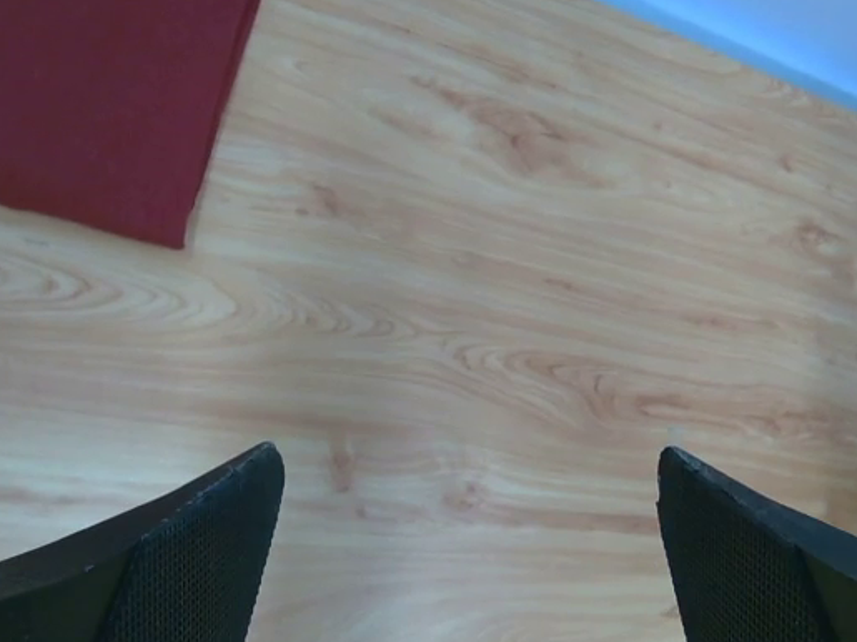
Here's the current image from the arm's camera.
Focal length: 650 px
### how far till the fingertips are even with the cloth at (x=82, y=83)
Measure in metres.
about 0.28 metres

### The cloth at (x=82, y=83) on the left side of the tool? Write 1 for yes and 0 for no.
1

